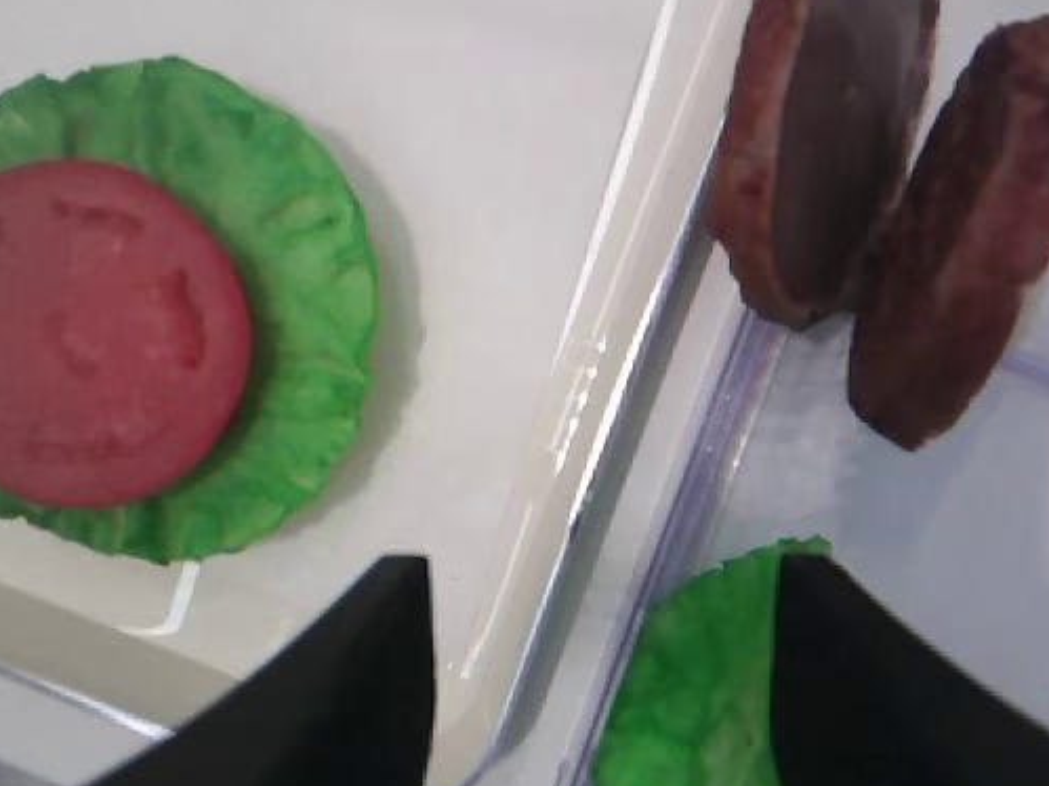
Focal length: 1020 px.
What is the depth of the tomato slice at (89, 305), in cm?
23.9
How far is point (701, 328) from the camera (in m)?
0.270
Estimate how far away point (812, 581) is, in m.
0.109
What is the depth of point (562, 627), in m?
0.275
